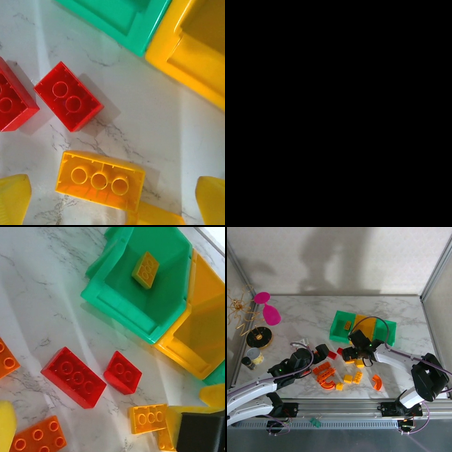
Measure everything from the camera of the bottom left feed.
The left/right gap between the gripper fingers and the orange brick at <34, 448> measures 0.083 m to the left.
The distance between the lens and the orange brick at <34, 448> is 0.198 m.
